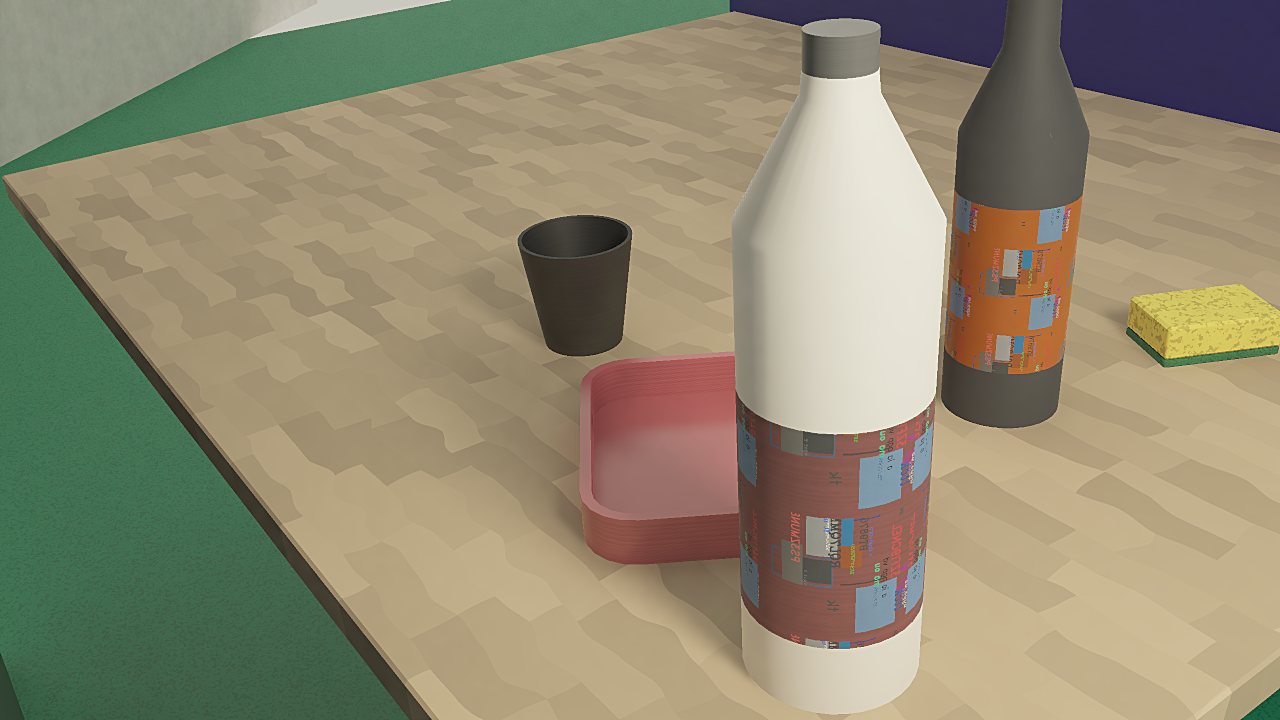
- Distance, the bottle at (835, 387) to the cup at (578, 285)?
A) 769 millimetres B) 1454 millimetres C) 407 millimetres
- C)
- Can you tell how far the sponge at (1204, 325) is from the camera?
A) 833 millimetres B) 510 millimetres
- A)
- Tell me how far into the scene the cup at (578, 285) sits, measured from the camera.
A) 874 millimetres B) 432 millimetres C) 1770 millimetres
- A)
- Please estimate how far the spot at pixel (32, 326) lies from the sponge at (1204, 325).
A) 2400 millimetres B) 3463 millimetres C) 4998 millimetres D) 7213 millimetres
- A)
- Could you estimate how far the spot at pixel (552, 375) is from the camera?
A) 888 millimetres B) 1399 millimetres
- A)
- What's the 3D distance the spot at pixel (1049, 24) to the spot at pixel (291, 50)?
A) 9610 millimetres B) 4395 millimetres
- B)
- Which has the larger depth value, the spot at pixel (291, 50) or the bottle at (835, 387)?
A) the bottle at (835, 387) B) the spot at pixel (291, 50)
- B)
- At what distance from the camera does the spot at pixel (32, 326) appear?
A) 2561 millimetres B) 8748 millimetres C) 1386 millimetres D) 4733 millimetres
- A)
